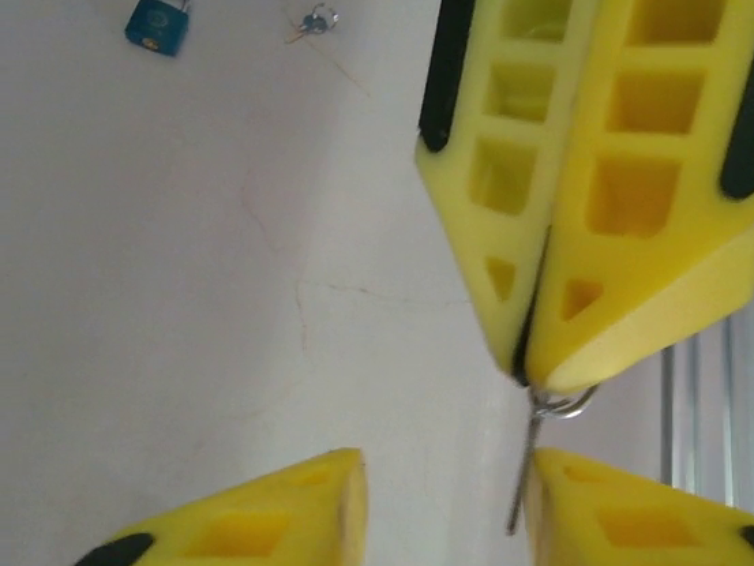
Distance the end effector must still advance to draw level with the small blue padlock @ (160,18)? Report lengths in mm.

243 mm

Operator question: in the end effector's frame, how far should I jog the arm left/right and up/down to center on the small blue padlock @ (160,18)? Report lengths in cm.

15.0 cm left / 7.4 cm up

